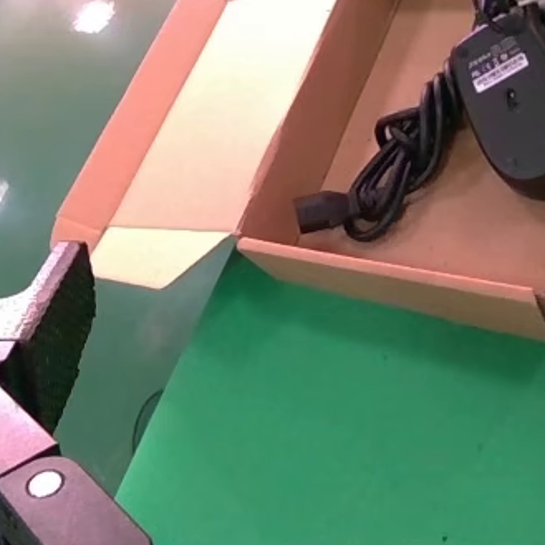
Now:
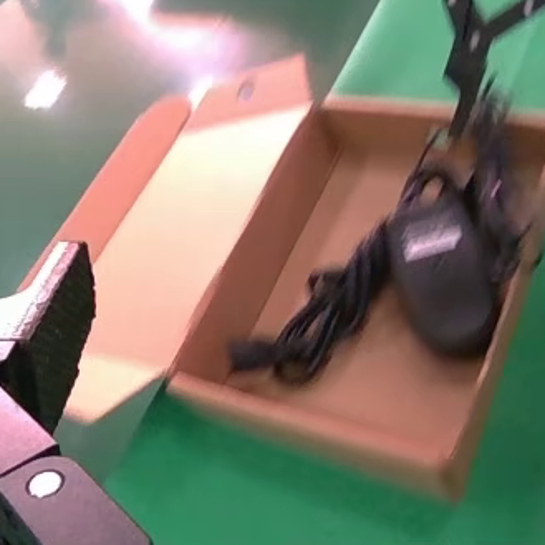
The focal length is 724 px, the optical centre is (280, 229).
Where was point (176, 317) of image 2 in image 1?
[238, 183]
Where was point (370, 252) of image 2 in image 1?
[440, 97]
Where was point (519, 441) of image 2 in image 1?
out of view
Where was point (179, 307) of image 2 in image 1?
[241, 173]
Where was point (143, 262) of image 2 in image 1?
[200, 133]
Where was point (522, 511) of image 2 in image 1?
out of view
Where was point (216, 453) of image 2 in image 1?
[291, 314]
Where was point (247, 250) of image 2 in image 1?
[307, 105]
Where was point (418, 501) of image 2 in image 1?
[510, 343]
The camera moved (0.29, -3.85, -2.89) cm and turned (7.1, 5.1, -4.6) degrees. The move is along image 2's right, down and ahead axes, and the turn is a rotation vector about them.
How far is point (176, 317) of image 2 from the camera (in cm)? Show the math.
In image 1: (238, 183)
Lens distortion: small
Corrected for the turn = (238, 183) rotated by (-7.1, -5.1, 4.6) degrees = (173, 267)
Parallax in y = 267 - 317 = -50 px
Pixels from centre = 267 - 229 = 38 px
Depth = (focal length × move down - pixels from centre × move ahead) / parallax = (724 × (-3.85) - 38 × (-2.89)) / (-50) = (-2787.4 - (-109.82)) / (-50) = -2677.58 / (-50) = 53.6 cm
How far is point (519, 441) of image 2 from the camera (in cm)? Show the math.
In image 1: out of view, so can't triangulate
Estimated depth ≈ 40.8 cm
